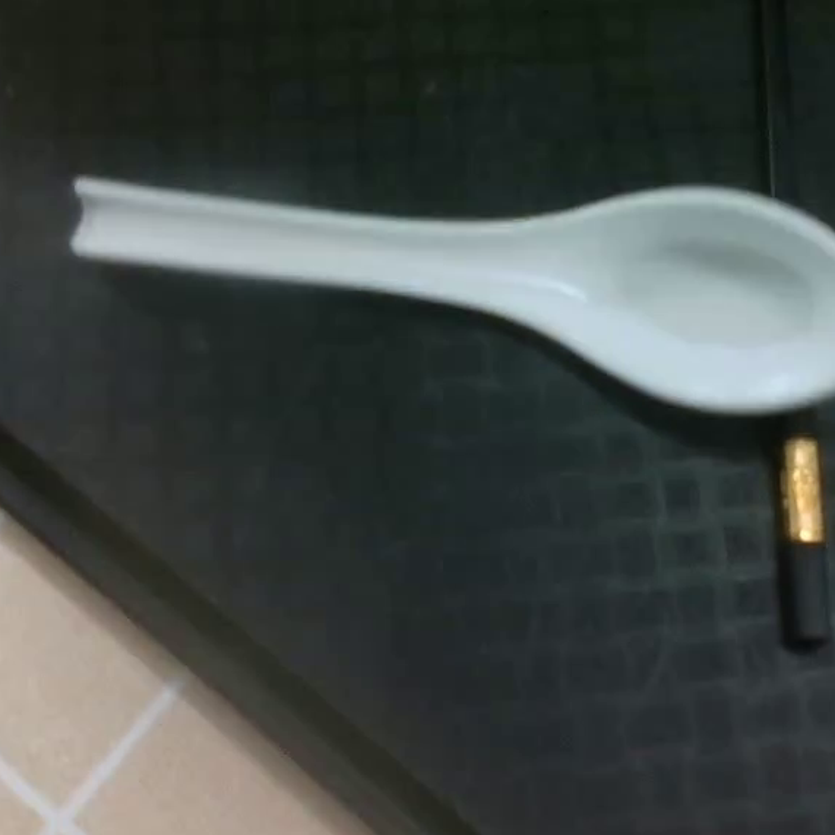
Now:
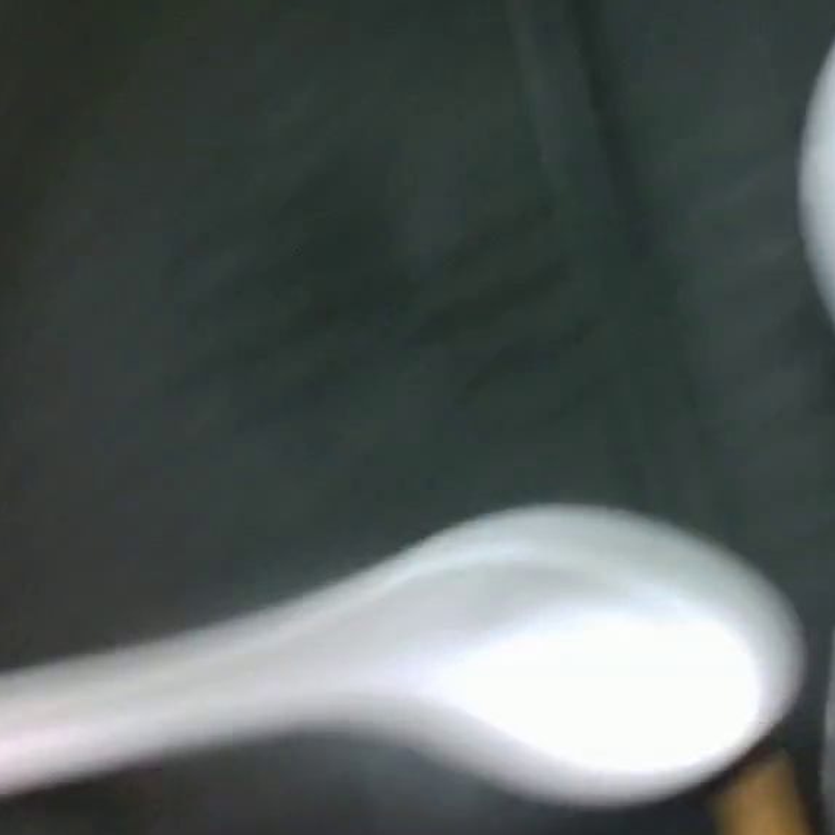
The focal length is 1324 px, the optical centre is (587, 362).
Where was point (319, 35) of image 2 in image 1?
out of view
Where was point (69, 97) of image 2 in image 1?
out of view
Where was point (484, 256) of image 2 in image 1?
[676, 66]
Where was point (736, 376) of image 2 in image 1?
out of view
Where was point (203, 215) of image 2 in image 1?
out of view
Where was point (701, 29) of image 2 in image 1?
out of view
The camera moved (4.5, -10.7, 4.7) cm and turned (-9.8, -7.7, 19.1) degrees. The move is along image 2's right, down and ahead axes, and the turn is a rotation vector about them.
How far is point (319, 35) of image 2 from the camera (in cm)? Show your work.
Match in image 1: out of view, so can't triangulate
Depth ~ 24.6 cm
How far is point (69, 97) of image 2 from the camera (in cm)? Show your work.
Match in image 1: out of view, so can't triangulate
Depth ~ 25.4 cm
